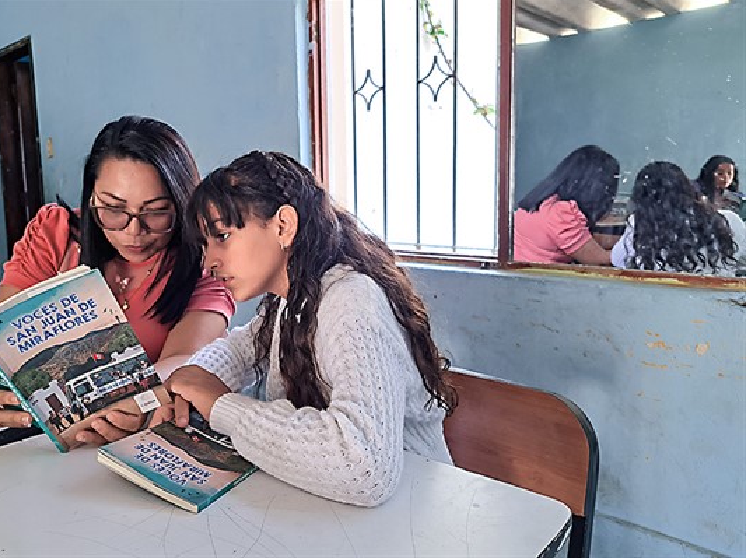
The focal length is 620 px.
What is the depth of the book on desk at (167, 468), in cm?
78.6
